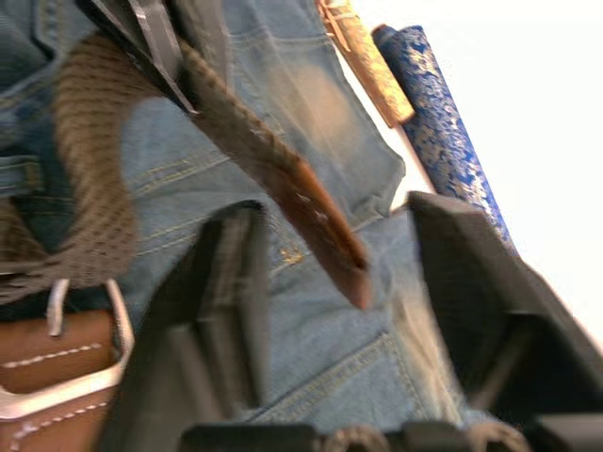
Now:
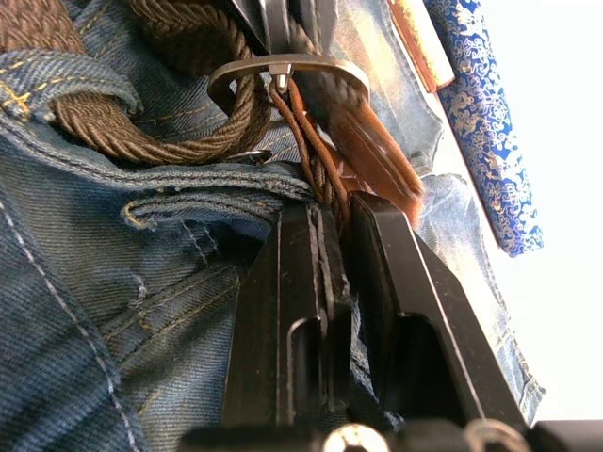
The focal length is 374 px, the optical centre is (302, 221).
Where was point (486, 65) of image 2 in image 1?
[441, 99]
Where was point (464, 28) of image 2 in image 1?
[417, 67]
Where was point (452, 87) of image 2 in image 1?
[414, 121]
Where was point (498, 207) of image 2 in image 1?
hidden
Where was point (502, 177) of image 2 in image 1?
[470, 202]
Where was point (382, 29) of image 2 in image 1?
[335, 79]
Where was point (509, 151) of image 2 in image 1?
[473, 177]
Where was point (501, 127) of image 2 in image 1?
[463, 155]
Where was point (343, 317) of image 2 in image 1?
on the gripper
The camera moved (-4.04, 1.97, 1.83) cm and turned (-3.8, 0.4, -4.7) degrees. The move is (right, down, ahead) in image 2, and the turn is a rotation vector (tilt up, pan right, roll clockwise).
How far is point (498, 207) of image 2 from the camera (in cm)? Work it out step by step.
Match in image 1: hidden, so can't triangulate
Depth ≈ 55.0 cm
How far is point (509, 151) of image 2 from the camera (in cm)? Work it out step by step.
Match in image 1: (473, 177)
Lens distortion: small
Corrected for the turn = (473, 177) rotated by (3.8, -0.4, 4.7) degrees = (475, 166)
Disparity in x = 475 − 509 = -34 px
Pixels from centre = 475 − 302 = 173 px
Depth = (focal length × move right − pixels from centre × move ahead) ÷ disparity = (374 × (-4.04) − 173 × 1.83) ÷ (-34) = (-1510.96 − 316.59) ÷ (-34) = -1827.55 ÷ (-34) = 53.8 cm
